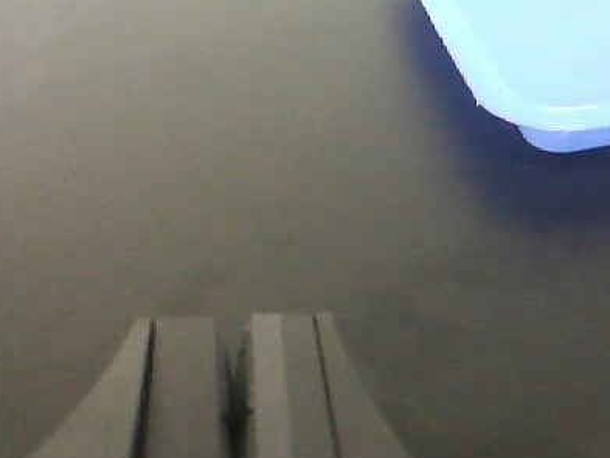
Operator: checking depth order, the spot at pixel (196, 281) or the spot at pixel (511, 76) nearer the camera? Tell me briefly.
Robot: The spot at pixel (196, 281) sits closer.
Operator: Quick check: how far is the spot at pixel (511, 76) from the spot at pixel (6, 301)? Tell me briefly.
Robot: About 25.6 centimetres, straight-line.
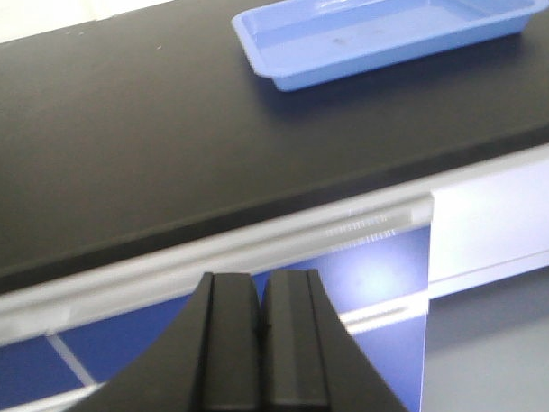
Operator: checking depth order, the spot at pixel (526, 381) or the spot at pixel (280, 393) nearer the camera? Tell me briefly.
Robot: The spot at pixel (280, 393) sits closer.
Operator: Quick check: how far is the spot at pixel (205, 401) from the spot at pixel (125, 409)? Tell me briefly.
Robot: About 1.6 centimetres, straight-line.
